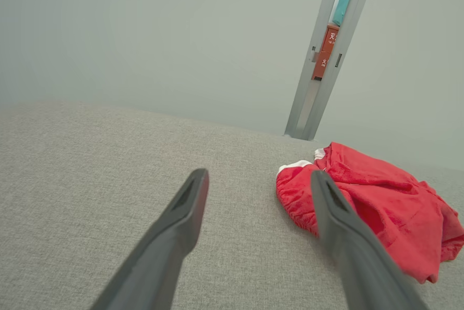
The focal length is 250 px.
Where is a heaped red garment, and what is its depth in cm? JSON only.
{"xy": [411, 219], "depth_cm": 21.8}
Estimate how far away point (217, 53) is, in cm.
66.6
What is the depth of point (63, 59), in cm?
65.8
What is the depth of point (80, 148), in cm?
31.8
